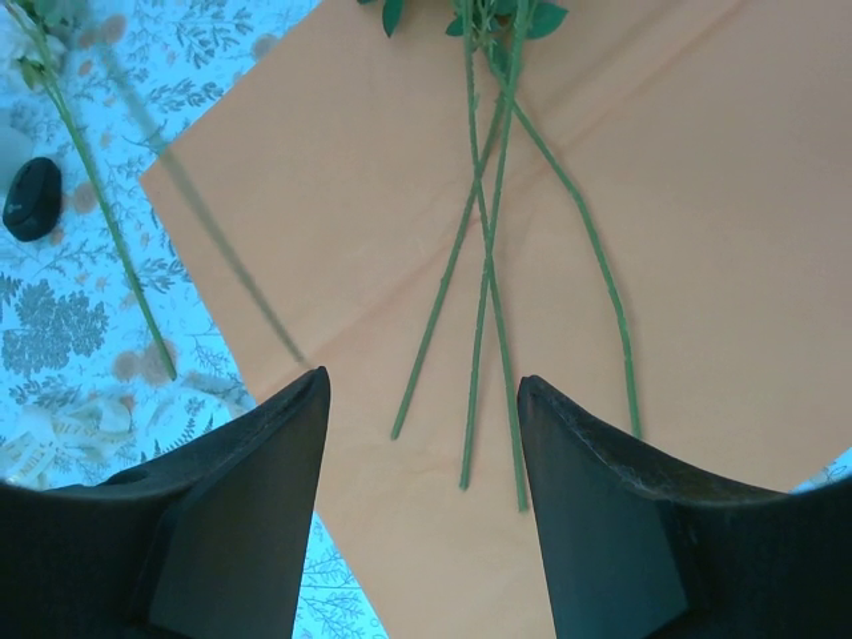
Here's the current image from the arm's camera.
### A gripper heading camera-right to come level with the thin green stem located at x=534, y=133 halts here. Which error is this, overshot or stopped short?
Stopped short.

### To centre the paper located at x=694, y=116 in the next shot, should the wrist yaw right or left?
Right.

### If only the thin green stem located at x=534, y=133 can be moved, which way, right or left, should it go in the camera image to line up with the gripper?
Left.

